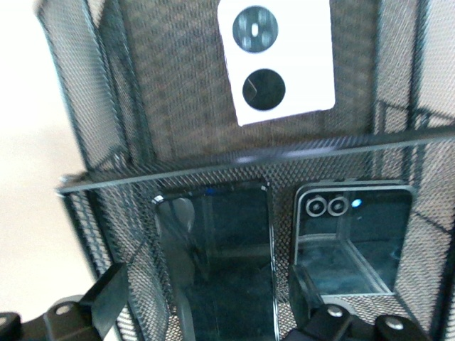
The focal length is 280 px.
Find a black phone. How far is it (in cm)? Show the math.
Location: (215, 229)
Opposite edges: (167, 268), (273, 260)
Apparent span = sqrt((273 - 167)**2 + (268 - 260)**2) = 106 px
Real span ~ 7.5 cm
Depth = focal length * real span / apparent span = 280 * 7.5 / 106 = 19.8 cm
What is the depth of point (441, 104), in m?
0.194
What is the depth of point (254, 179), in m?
0.170
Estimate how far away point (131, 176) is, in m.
0.140
